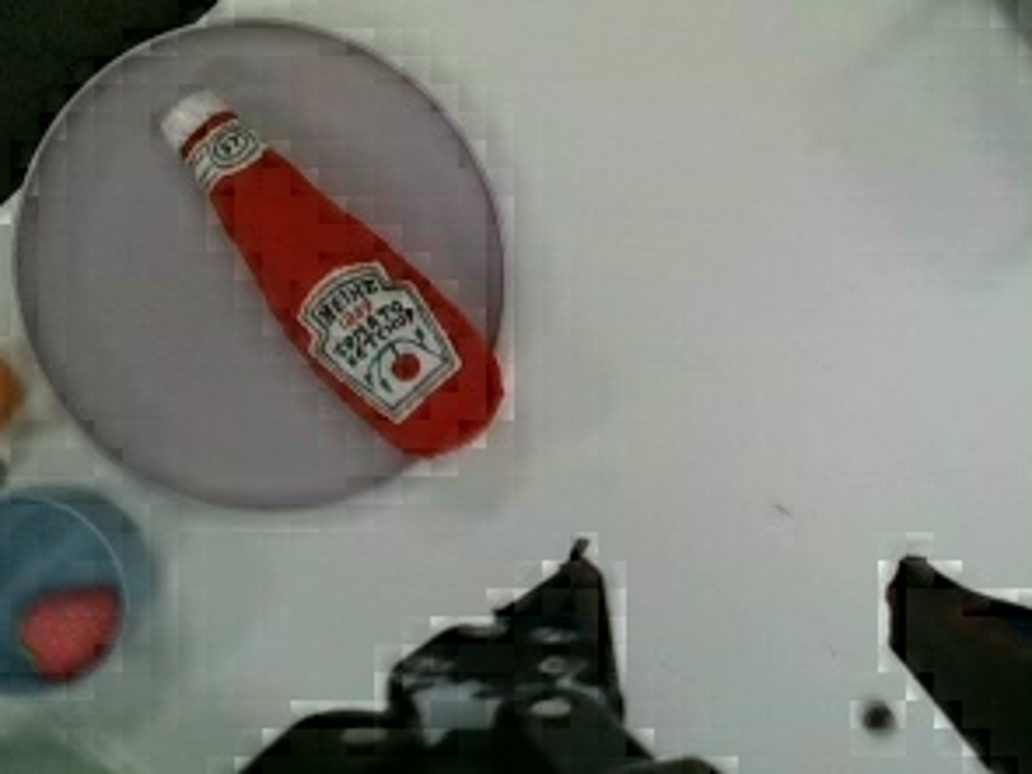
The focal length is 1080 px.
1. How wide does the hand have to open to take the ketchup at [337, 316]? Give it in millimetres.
Around 59 millimetres
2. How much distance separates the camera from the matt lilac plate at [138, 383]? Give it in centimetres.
Around 54.1 centimetres
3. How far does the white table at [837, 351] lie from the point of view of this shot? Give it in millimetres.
Around 565 millimetres
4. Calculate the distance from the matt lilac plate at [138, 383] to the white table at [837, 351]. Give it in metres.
Around 0.358 metres
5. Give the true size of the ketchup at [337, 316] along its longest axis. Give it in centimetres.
Around 21.5 centimetres
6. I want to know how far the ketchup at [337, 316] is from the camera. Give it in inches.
Around 19.5 inches
